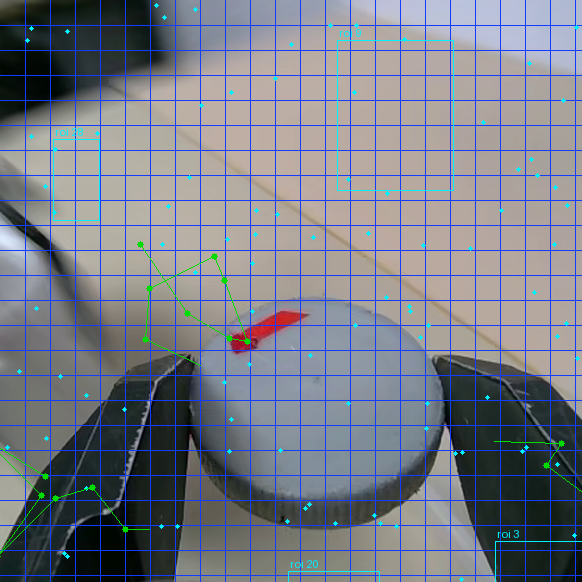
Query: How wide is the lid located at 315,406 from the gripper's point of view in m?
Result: Best guess: 0.044 m.
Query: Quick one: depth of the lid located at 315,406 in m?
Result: Roughly 0.092 m from the viewpoint.
